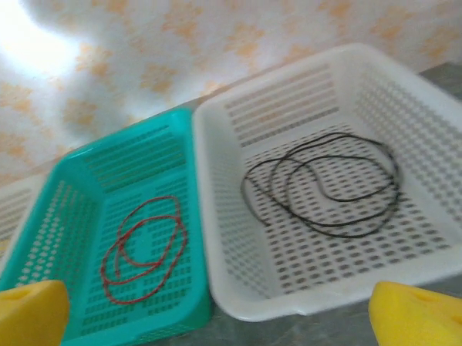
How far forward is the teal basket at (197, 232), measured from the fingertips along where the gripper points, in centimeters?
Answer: It's 17.3 centimeters.
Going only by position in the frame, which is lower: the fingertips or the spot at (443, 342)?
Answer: The spot at (443, 342) is lower in the frame.
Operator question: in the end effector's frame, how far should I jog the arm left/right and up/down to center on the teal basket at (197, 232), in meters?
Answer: The gripper should go 0.021 meters left and 0.099 meters down.
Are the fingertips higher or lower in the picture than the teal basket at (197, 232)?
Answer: The fingertips are lower in the picture.
